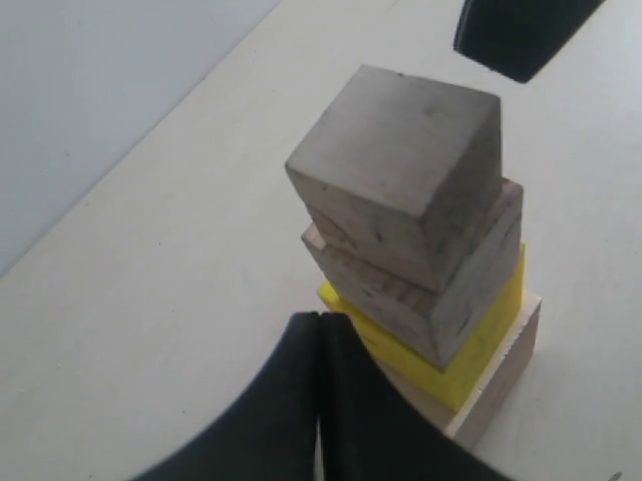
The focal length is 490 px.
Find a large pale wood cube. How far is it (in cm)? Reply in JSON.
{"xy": [395, 172], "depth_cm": 11.1}
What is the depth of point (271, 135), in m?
0.468
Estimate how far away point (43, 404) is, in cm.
37.5
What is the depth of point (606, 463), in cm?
25.7
